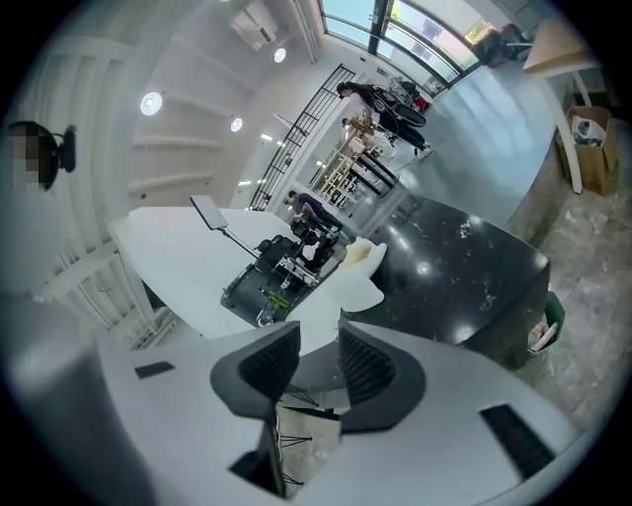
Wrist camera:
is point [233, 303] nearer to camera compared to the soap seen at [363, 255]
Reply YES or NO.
NO.
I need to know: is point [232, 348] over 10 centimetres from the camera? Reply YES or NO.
NO.
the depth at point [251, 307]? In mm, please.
1559 millimetres.
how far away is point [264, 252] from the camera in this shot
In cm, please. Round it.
210 centimetres.
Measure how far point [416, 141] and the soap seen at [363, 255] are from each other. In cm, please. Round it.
251 centimetres.
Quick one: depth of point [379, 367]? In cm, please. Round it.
6 centimetres.
